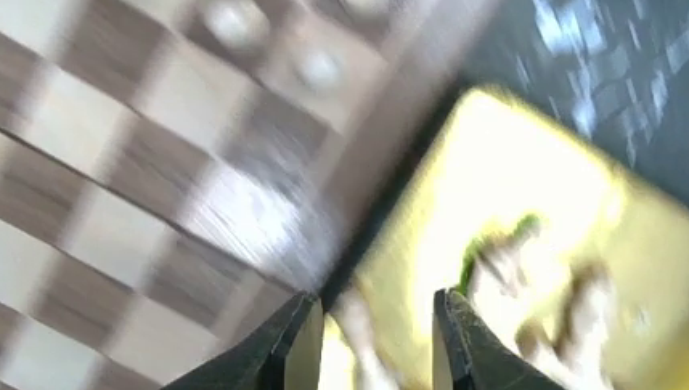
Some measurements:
[request] From where this photo was taken, how far away is pixel column 623, row 74?
[reply] 25.6 cm.
[request] need distance pixel column 296, row 142 to pixel column 360, row 87
[reply] 2.9 cm.
[request] what is distance of pixel column 360, row 87 to the camera
[reply] 23.6 cm.
[request] Compared with pixel column 296, row 142, is pixel column 617, row 352 closer to the camera? Answer yes or no.
[reply] No.
[request] need distance pixel column 588, row 85 to pixel column 32, row 313
[reply] 22.1 cm.
[request] I'd like the distance from the camera to pixel column 32, row 313.
[reply] 26.1 cm.
[request] What's the camera's distance to pixel column 686, row 328?
[reply] 27.6 cm.
[request] How far is pixel column 623, row 74 away from pixel column 686, row 328?
[reply] 11.0 cm.
